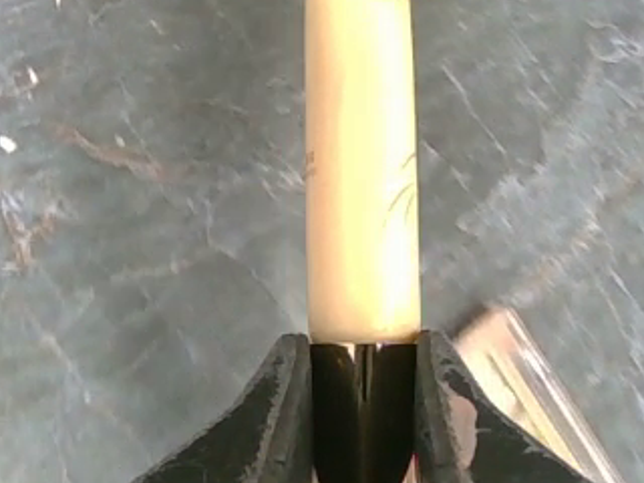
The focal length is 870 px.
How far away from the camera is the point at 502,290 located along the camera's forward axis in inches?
8.39

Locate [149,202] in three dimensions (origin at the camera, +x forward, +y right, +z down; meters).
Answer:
(0.197, -0.038, -0.009)

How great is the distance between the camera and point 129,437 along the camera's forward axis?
7.55 inches

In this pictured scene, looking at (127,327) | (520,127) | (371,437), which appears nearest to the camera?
(371,437)

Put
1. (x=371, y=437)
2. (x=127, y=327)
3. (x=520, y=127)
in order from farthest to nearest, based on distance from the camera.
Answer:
(x=520, y=127), (x=127, y=327), (x=371, y=437)

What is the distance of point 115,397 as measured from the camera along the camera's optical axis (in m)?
0.192

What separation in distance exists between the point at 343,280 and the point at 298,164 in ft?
0.221

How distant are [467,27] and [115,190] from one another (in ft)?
0.311

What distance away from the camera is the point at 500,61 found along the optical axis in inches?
8.57

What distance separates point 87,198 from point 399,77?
0.264 feet

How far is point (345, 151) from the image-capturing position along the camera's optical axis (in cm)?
14.5

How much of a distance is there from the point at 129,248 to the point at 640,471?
13.9cm

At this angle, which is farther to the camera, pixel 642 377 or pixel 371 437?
pixel 642 377

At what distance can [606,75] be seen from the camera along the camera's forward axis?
0.736 feet

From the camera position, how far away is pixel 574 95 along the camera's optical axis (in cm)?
22.2

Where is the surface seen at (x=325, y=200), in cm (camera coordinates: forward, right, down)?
(14.6, 0.1, -0.7)

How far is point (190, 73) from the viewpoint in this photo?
0.659 ft

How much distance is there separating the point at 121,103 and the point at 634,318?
0.451ft

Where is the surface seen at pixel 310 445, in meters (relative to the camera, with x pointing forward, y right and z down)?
(0.095, -0.001, 0.022)

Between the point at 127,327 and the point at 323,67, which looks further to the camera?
the point at 127,327

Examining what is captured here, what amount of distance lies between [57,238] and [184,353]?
1.46 inches

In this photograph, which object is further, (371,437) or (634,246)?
(634,246)

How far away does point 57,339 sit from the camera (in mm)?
190
